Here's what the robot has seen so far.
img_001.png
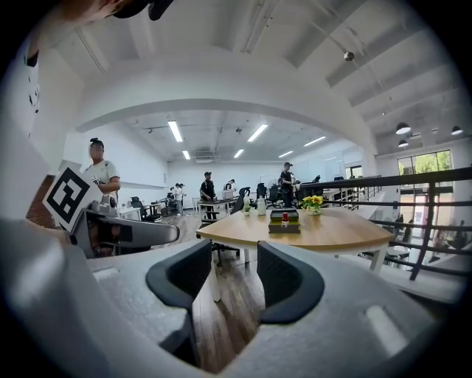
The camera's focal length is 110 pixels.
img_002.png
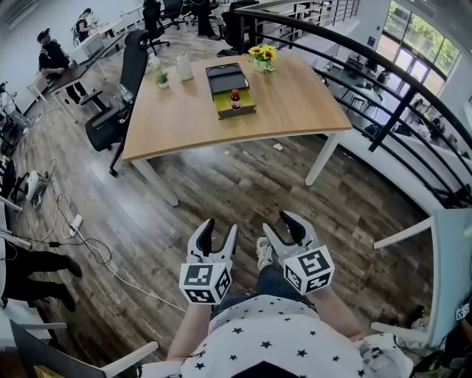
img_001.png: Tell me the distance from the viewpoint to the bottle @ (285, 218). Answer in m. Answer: About 0.65 metres
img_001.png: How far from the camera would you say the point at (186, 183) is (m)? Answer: About 5.46 metres
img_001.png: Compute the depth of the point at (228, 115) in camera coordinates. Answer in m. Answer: About 3.25 metres
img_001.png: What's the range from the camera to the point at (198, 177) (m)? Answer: About 5.58 metres
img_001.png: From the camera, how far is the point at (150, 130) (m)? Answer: About 2.59 metres
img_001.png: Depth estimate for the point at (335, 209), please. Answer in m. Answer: About 0.83 metres
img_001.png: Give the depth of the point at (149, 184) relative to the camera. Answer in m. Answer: About 3.80 metres
